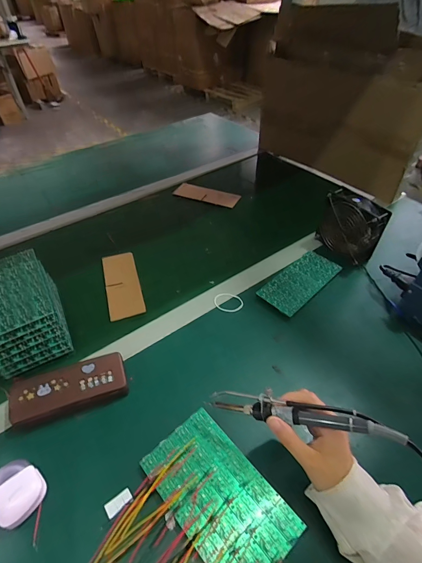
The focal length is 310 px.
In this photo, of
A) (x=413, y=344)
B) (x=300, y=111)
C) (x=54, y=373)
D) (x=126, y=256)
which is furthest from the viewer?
(x=300, y=111)

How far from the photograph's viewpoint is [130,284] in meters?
0.62

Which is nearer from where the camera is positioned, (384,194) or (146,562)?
(146,562)

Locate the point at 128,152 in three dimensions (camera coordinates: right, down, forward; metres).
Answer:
(-0.271, -0.422, 1.018)

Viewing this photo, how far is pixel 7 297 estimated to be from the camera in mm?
479

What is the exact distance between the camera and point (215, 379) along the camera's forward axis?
1.533 ft

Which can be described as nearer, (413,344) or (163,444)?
(163,444)

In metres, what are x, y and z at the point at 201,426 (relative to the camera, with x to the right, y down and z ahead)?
(-0.013, 0.193, 0.412)

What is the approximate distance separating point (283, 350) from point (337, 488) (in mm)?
213

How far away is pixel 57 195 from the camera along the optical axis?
2.962 feet

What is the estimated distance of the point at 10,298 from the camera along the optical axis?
478 millimetres

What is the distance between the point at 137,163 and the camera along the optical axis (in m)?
0.99

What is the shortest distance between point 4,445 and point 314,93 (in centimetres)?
99.0

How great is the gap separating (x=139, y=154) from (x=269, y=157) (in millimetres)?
431

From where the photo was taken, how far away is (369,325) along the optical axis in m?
0.55

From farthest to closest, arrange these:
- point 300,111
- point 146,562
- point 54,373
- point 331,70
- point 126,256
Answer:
point 300,111, point 331,70, point 126,256, point 54,373, point 146,562

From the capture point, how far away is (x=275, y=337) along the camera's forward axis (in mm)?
524

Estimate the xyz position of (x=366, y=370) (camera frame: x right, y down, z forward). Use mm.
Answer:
(246, 141, 495)

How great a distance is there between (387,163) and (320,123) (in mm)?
215

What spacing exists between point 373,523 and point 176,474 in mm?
212

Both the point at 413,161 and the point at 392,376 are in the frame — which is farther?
the point at 413,161

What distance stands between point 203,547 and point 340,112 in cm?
91.0

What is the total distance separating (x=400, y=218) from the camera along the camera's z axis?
716mm
